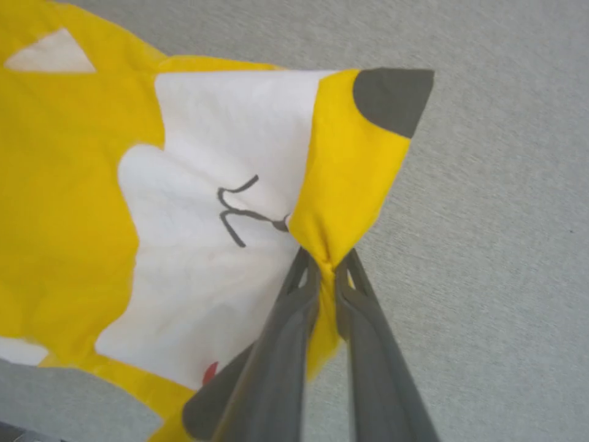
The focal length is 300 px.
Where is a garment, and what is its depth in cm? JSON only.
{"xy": [137, 172], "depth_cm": 14.5}
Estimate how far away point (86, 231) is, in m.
0.14
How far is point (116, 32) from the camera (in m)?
0.14
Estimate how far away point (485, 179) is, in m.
0.19
